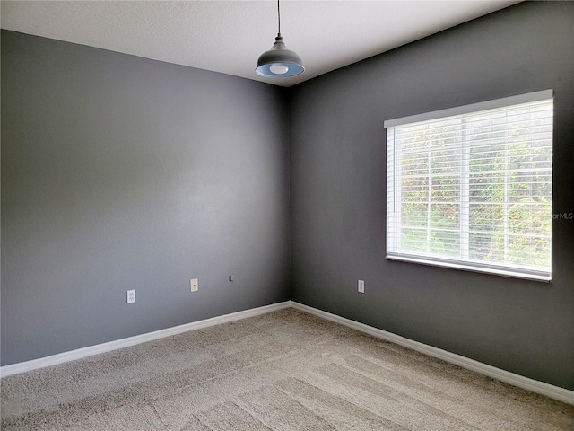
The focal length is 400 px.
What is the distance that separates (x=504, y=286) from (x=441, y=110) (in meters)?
1.40

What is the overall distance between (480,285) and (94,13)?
11.0ft

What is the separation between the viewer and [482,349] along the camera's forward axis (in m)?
2.95

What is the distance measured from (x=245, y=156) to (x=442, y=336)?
8.51ft

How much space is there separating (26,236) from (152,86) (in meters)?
1.66

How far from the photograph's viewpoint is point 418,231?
3.43m

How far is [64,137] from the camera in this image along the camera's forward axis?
3.23 m

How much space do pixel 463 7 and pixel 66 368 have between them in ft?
12.9

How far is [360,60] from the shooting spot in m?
3.77

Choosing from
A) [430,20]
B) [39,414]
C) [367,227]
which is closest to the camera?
[39,414]

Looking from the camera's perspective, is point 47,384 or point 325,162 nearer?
point 47,384

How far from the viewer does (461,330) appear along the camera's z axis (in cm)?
308

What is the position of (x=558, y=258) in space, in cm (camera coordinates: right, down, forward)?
(173, 27, 254)

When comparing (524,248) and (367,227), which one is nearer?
(524,248)

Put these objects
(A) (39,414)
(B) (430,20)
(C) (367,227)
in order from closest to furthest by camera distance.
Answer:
1. (A) (39,414)
2. (B) (430,20)
3. (C) (367,227)

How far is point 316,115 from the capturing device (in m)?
4.30

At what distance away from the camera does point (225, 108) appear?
4.16m

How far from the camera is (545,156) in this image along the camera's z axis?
2.62 meters

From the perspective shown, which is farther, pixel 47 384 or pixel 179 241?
pixel 179 241

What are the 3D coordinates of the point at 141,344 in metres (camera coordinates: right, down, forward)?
(-1.32, 1.16, 3.61)

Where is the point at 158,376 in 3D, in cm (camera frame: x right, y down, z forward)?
(-95, 119, 296)

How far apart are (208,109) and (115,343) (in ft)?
7.77

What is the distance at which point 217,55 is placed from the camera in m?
3.56
